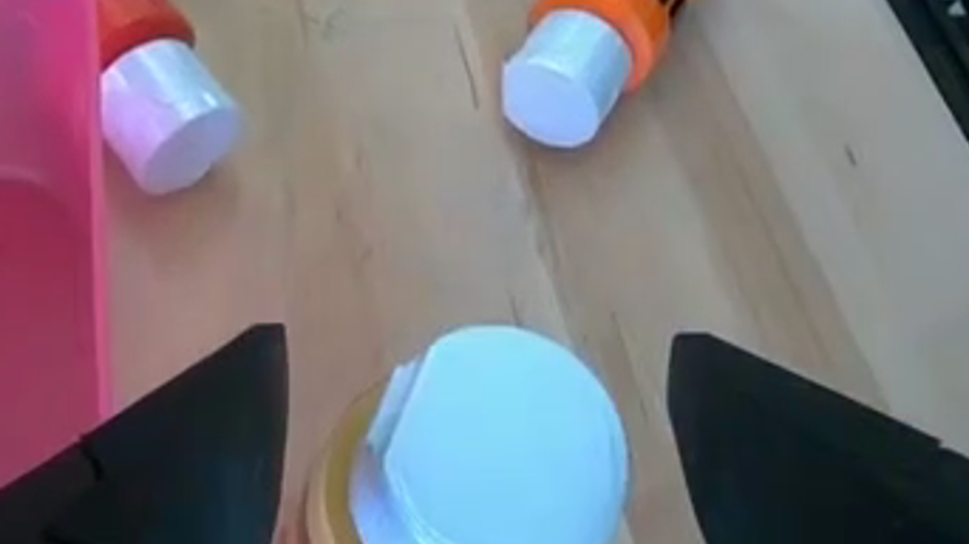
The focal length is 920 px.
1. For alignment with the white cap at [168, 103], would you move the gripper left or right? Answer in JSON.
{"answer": "left"}
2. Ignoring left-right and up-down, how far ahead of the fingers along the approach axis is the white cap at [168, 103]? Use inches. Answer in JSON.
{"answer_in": 3.4}
